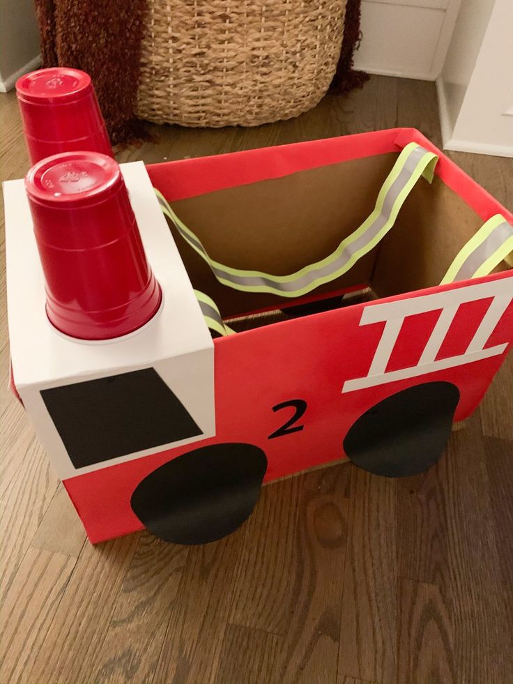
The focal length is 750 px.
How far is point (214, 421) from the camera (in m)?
0.536
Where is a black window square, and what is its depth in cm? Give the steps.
Pixel: (118, 415)
Edges: (52, 420), (187, 413)
Apparent span = √((187 - 52)² + (420 - 413)²) = 135 px
Real span ≈ 8.9 cm
Distance from the camera = focal length × real span / apparent span = 750 × 8.9 / 135 = 49.4 cm
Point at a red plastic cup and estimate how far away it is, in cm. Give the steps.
Pixel: (89, 247)
Edges: (64, 153), (114, 336)
Apparent span = √((114 - 64)² + (336 - 153)²) = 190 px
Real span ≈ 11.2 cm
Distance from the camera = focal length × real span / apparent span = 750 × 11.2 / 190 = 44.2 cm
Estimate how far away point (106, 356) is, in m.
0.467
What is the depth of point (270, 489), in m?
0.642
